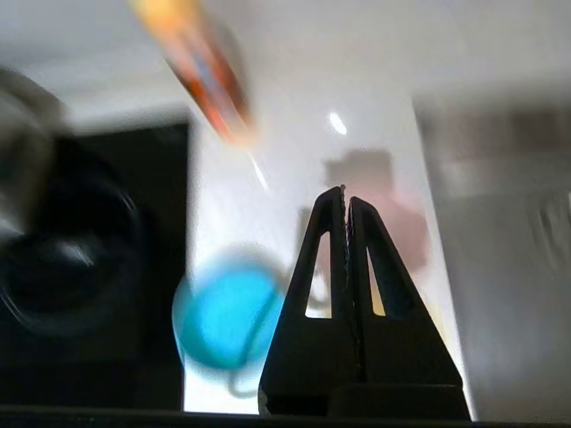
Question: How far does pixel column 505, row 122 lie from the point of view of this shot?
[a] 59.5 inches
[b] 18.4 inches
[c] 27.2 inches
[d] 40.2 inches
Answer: b

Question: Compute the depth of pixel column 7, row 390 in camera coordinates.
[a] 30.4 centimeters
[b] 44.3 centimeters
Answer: b

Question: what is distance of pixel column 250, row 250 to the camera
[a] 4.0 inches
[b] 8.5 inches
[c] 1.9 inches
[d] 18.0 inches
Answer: d

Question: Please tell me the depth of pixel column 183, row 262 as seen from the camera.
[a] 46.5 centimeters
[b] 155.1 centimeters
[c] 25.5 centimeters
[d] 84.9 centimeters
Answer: a

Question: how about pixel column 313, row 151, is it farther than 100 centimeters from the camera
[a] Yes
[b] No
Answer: b

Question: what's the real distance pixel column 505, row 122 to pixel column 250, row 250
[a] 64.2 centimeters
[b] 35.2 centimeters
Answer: b

